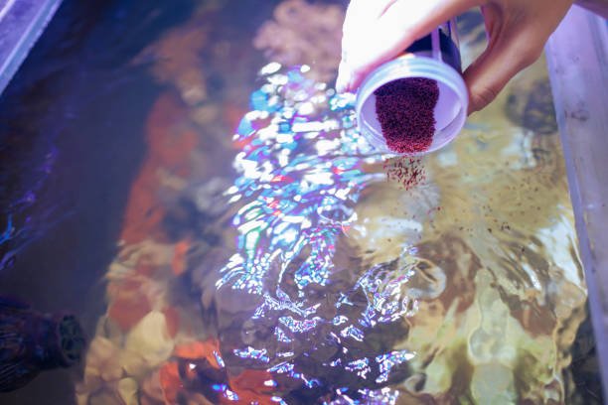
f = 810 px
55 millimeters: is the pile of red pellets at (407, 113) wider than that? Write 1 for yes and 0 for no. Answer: 0
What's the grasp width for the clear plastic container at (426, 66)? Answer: About 66 millimeters
